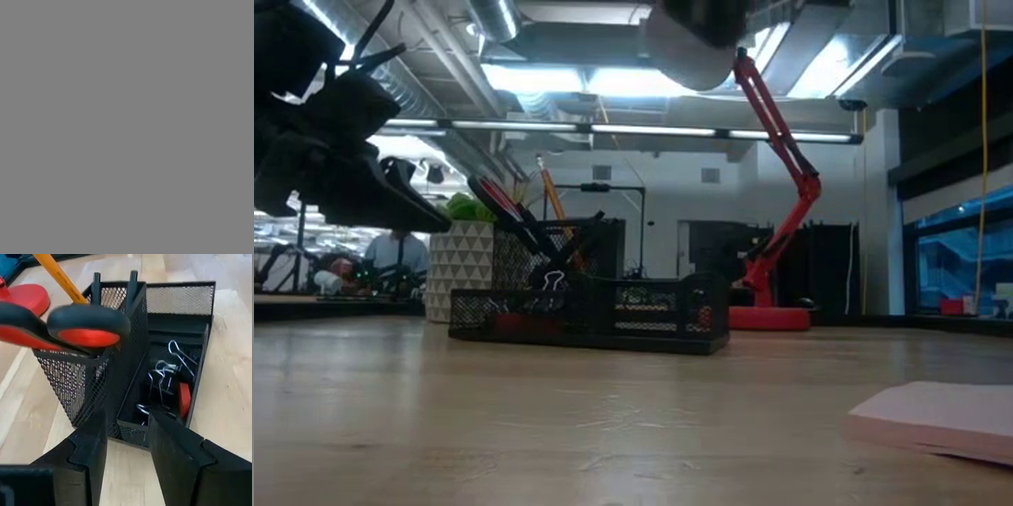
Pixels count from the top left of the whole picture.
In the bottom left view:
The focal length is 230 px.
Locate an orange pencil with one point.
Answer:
(59,275)

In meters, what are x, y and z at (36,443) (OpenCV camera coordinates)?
(-0.087, 0.061, 0.210)

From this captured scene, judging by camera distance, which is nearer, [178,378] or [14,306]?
[14,306]

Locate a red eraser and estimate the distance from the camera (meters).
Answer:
(182,397), 0.203 meters

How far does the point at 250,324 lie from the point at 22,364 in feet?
0.982

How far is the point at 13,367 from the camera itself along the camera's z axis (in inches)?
11.95

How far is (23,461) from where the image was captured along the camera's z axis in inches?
7.79

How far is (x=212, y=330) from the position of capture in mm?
292

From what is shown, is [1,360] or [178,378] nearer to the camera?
[178,378]

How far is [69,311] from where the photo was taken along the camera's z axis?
0.089m

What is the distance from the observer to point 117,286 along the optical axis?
8.04 inches

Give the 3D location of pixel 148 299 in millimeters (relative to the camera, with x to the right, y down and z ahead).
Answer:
(31, -112, 320)

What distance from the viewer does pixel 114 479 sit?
17.7 centimetres

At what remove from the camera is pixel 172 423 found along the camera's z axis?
0.291 feet

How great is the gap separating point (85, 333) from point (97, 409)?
8.9 centimetres

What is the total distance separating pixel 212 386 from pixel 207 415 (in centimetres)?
3.6

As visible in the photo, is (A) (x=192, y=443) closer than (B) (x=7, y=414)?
Yes

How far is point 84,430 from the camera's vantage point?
80 millimetres

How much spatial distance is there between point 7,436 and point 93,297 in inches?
6.39
